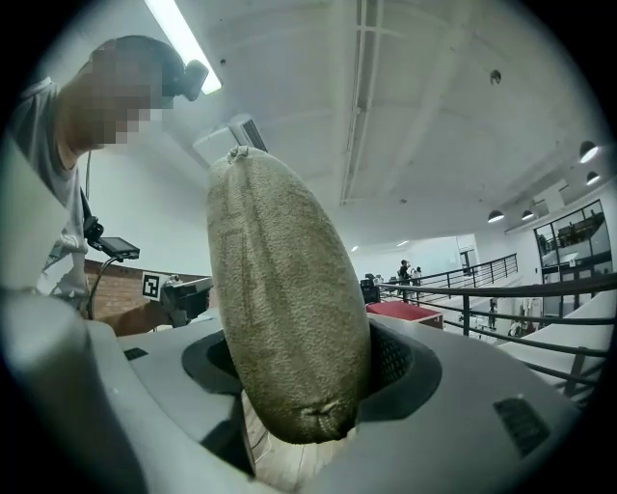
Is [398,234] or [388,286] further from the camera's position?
[398,234]

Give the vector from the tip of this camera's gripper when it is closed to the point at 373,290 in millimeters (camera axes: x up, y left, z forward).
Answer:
(-1113, -1673, 3281)

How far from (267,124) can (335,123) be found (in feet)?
3.66

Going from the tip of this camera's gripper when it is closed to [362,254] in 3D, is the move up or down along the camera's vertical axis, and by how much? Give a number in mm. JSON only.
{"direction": "down", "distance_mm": 581}

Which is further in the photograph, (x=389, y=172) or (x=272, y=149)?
(x=389, y=172)

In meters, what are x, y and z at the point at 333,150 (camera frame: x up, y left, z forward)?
(1.866, -0.507, 2.553)

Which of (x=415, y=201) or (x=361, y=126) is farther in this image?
(x=415, y=201)

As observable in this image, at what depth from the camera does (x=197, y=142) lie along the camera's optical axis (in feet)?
4.50

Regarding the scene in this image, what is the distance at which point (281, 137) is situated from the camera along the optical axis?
86.63 inches

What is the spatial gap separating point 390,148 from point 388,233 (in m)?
2.72

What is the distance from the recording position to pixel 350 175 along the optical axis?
10.667ft

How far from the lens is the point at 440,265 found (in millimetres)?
6168

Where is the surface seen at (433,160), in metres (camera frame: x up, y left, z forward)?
(2.208, -3.309, 2.787)

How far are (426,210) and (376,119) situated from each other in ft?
13.15

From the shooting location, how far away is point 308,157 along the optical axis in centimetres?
274.4

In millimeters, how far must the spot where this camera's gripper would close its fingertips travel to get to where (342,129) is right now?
2829

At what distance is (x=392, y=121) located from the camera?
1963mm

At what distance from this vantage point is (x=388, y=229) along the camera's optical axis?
14.786ft

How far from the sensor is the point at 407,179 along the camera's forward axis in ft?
12.07

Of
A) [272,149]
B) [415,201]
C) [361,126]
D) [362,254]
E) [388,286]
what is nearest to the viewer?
[361,126]

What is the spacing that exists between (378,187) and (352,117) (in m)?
2.82

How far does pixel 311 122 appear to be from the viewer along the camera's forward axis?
1.96m

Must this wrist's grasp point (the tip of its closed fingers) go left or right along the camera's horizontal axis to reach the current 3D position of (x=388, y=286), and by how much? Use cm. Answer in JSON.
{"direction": "right", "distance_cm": 194.5}

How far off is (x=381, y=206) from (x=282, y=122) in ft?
13.26

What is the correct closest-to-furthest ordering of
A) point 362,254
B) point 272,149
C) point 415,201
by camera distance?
1. point 272,149
2. point 415,201
3. point 362,254

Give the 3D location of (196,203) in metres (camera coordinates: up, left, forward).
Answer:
(0.891, 2.382, 2.613)

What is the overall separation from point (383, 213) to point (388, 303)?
3.29 metres
